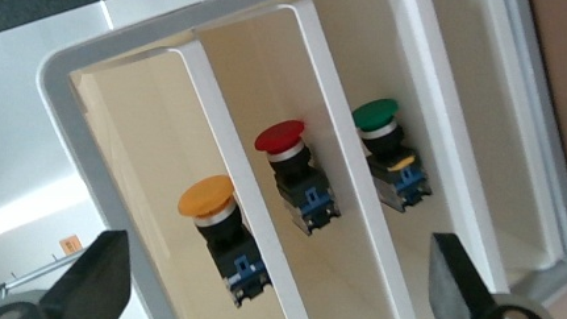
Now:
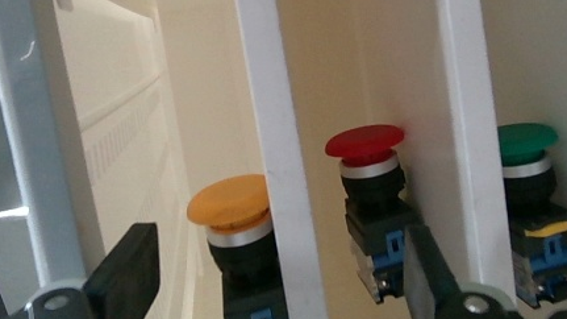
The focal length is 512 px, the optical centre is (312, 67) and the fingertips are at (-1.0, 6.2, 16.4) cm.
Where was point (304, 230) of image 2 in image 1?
[258, 204]
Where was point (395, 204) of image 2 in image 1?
[307, 171]
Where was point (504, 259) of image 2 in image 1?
[371, 190]
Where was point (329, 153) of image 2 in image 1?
[258, 149]
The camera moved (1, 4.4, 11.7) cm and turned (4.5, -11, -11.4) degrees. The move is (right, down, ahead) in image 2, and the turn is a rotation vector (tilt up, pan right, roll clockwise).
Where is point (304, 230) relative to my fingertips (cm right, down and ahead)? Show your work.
Same point in image 1: (258, 204)
Lens distortion: small, but the parallax is too slight for a reliable depth
Depth ≈ 15.8 cm
Right of the camera = (x - centre x) * depth / focal length = (304 - 312) * 15.8 / 512 = -0.2 cm
Down from the camera = (y - centre y) * depth / focal length = (230 - 67) * 15.8 / 512 = 5.0 cm
Offset = (right, down, depth) - fingertips = (-0.2, 5.0, 15.8) - (-1.0, 6.2, 16.4) = (0.8, -1.2, -0.6) cm
Between the fingers? maybe
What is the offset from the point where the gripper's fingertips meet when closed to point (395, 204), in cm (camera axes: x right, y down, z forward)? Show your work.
Same point in image 1: (307, 171)
Lens distortion: small
Corrected for the turn = (307, 171) rotated by (-4.5, 11, 11.4) degrees = (381, 222)
Disparity in y = 222 - 204 = 18 px
Pixels from centre = 222 - 67 = 155 px
Depth = (focal length * move down - pixels from centre * move ahead) / disparity = (512 * 4.4 - 155 * 11.7) / 18 = (2252.8 - 1813.5) / 18 = 439.3 / 18 = 24.4 cm
Right of the camera = (x - centre x) * depth / focal length = (395 - 312) * 24.4 / 512 = 4.0 cm
Down from the camera = (y - centre y) * depth / focal length = (204 - 67) * 24.4 / 512 = 6.5 cm
Offset = (right, down, depth) - fingertips = (4.0, 6.5, 24.4) - (-1.0, 6.2, 16.4) = (5.0, 0.3, 8.0) cm
Between the fingers? no
